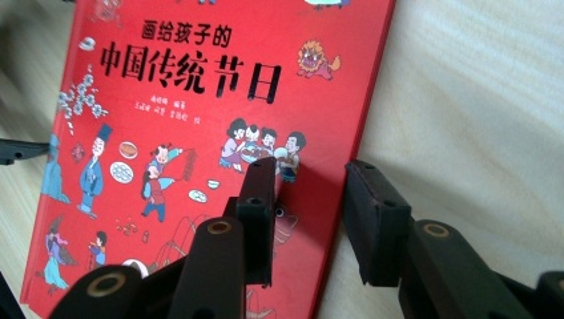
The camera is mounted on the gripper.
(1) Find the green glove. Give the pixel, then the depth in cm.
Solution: no green glove visible
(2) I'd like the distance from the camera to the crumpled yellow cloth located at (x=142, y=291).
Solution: crumpled yellow cloth not found
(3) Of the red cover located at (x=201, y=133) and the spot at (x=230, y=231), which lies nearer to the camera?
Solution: the spot at (x=230, y=231)
